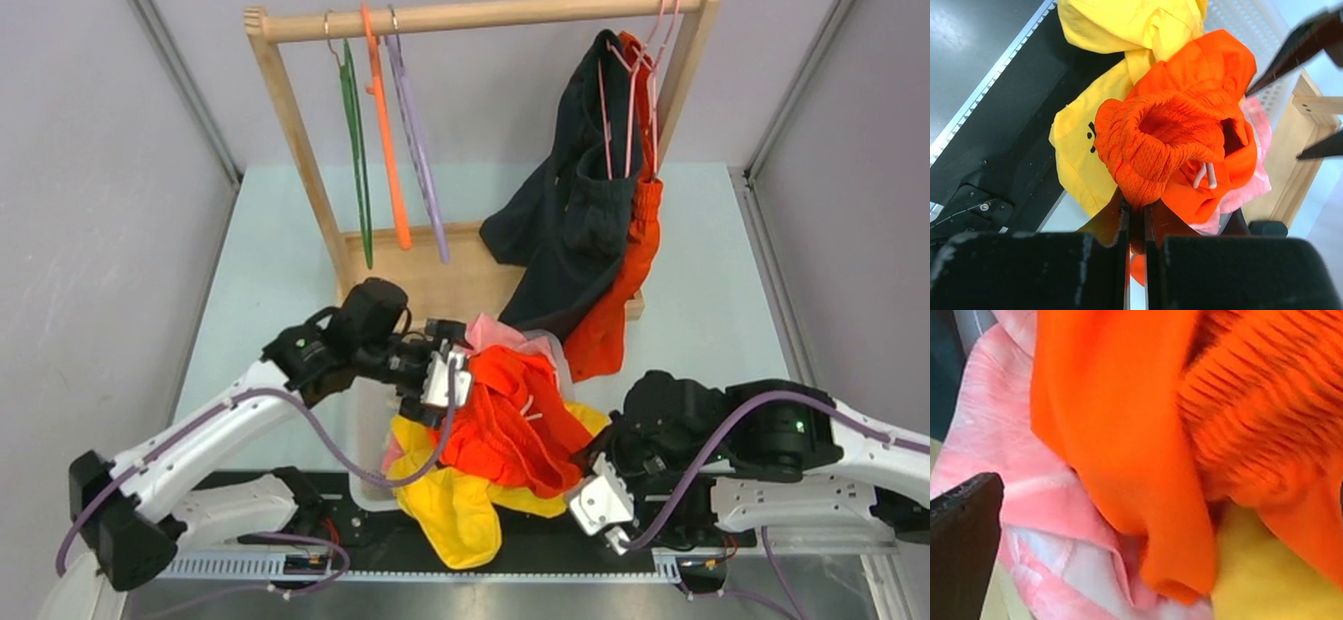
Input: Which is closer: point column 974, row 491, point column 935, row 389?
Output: Point column 974, row 491, it seems.
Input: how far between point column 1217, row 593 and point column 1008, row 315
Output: Somewhere around 162 millimetres.
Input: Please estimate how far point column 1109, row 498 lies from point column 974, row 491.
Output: It's about 86 millimetres.
